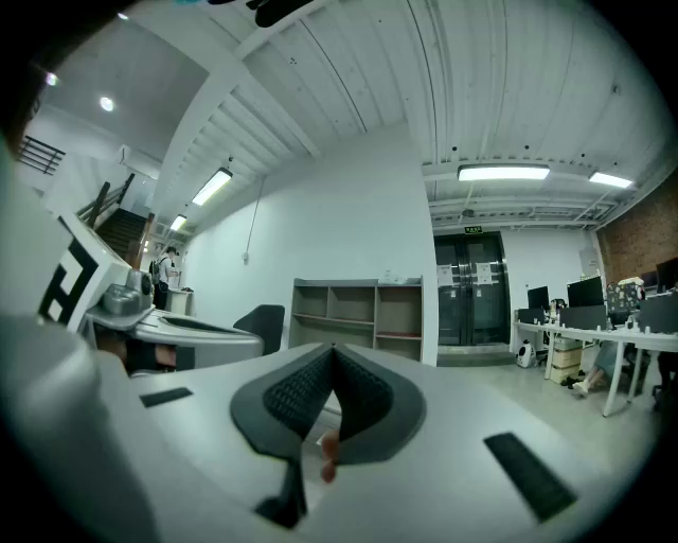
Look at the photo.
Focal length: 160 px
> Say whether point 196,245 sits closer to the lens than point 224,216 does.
no
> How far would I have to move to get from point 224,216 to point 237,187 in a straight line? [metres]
0.64m
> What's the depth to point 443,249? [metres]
3.11m
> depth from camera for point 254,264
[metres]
1.70m
